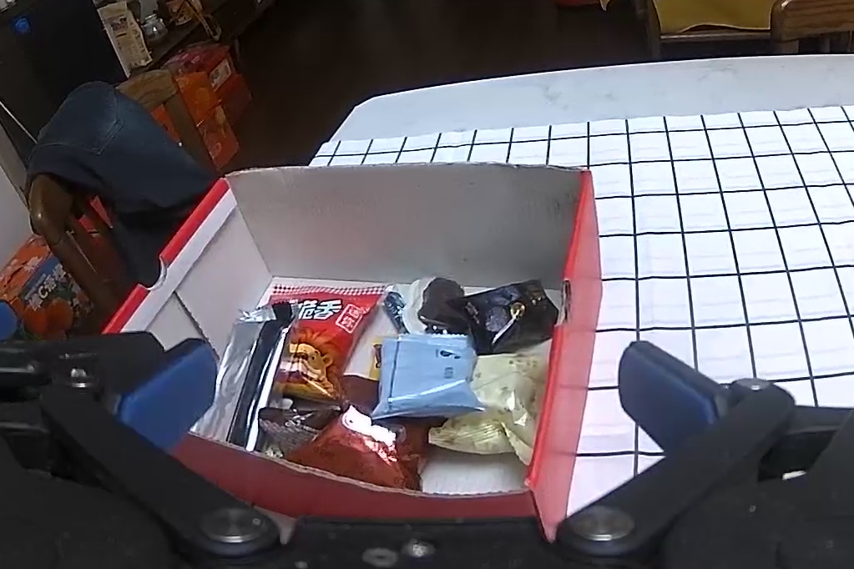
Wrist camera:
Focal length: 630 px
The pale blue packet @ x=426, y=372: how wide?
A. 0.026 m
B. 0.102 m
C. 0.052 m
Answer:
C.
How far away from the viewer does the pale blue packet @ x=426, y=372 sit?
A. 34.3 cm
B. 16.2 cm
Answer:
A.
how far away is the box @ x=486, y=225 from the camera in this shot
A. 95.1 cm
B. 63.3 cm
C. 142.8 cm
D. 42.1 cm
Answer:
D.
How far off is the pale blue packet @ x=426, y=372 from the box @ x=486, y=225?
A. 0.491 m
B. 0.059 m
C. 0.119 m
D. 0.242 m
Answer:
C.
